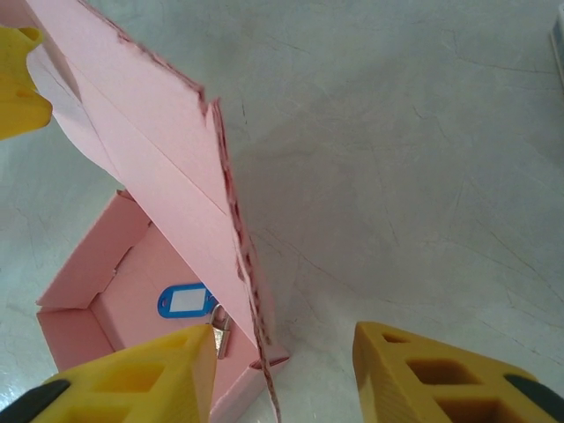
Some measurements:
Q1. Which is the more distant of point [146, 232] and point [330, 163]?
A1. point [146, 232]

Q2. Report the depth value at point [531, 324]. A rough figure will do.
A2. about 15 cm

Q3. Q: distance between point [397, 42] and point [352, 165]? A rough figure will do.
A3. about 8 cm

